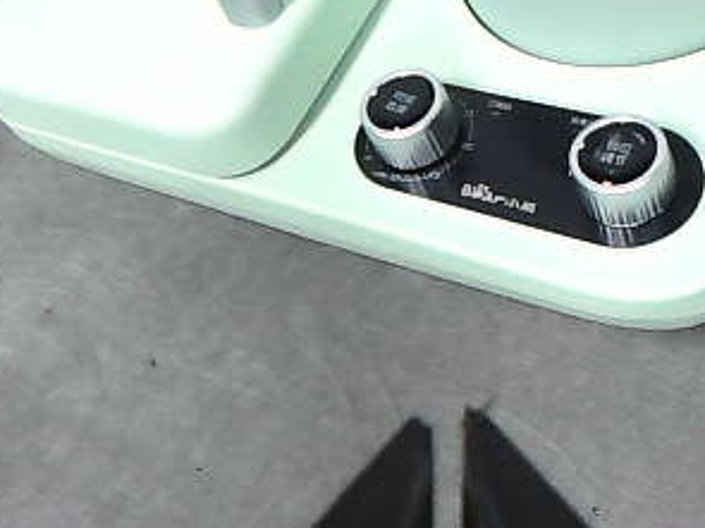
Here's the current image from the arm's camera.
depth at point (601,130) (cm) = 35.5
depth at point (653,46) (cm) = 37.6
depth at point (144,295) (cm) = 48.6
